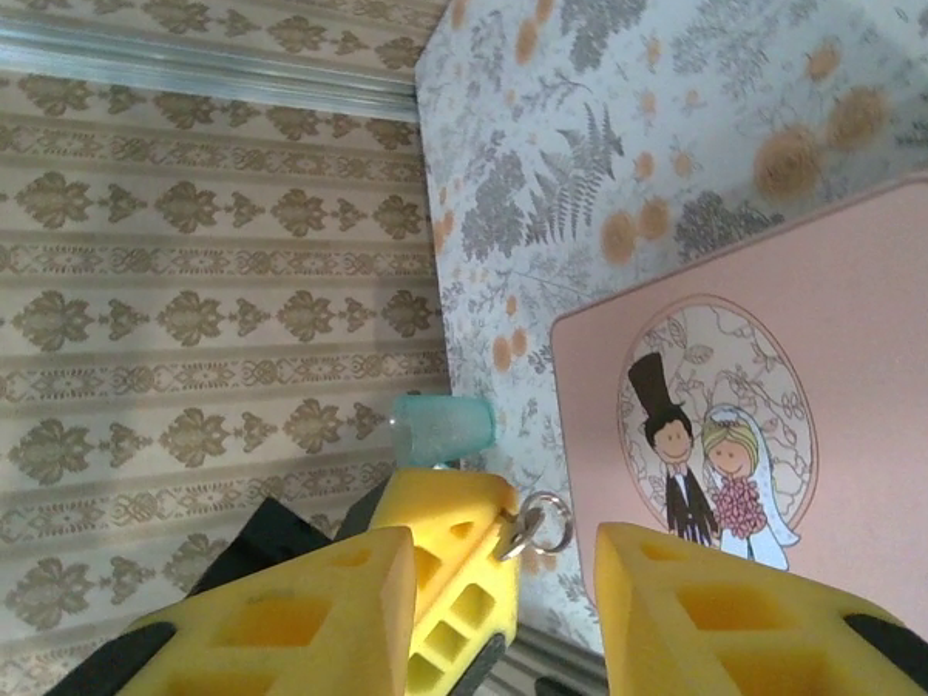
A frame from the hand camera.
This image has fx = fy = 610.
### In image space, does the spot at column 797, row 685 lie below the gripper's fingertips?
Yes.

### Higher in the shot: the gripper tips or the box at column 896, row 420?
The box at column 896, row 420 is higher in the shot.

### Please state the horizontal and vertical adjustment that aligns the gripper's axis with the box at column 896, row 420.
Move the gripper 13 cm right and 4 cm down.

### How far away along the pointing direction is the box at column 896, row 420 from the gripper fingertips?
10 cm in the pointing direction.

